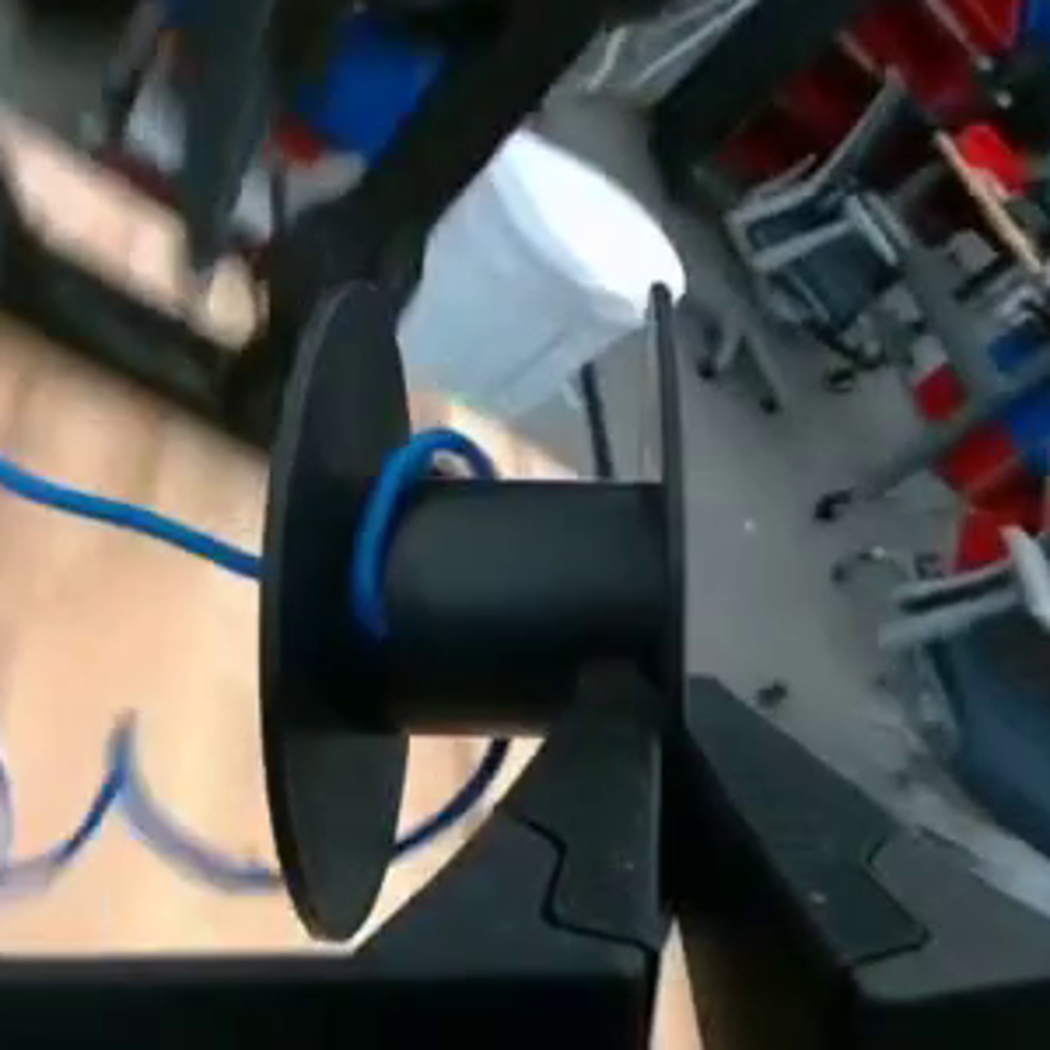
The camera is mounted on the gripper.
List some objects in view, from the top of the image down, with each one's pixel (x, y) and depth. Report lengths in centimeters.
1. red plastic bin: [827, 99], 444.5 cm
2. red plastic bin: [768, 145], 451.6 cm
3. gray office chair: [813, 257], 363.0 cm
4. white bucket: [544, 264], 180.4 cm
5. red plastic bin: [978, 540], 326.0 cm

